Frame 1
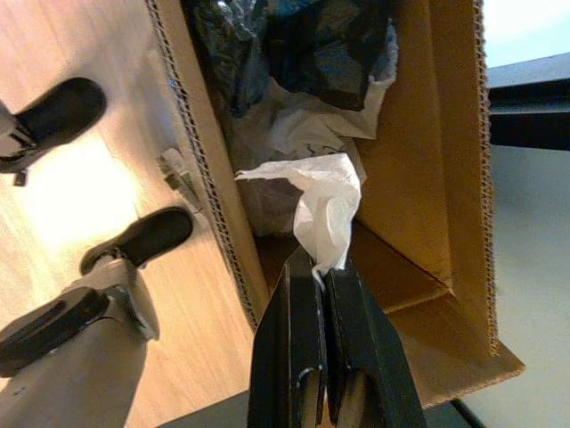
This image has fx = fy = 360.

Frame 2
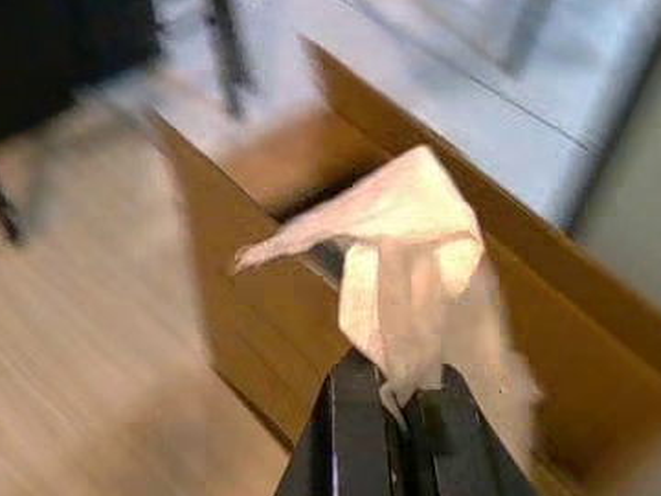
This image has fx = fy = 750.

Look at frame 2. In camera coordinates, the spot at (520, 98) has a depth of 1.21 m.
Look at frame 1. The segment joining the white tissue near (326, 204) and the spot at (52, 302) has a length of 0.29 m.
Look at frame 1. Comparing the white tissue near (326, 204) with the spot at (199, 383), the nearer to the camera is the white tissue near (326, 204).
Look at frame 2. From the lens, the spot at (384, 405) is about 0.09 m away.
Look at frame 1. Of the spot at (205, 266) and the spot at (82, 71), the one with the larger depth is the spot at (205, 266).
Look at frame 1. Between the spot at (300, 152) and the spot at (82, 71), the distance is 0.39 m.
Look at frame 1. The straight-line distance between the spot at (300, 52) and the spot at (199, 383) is 0.66 m.
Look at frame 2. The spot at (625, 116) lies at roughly 0.49 m from the camera.
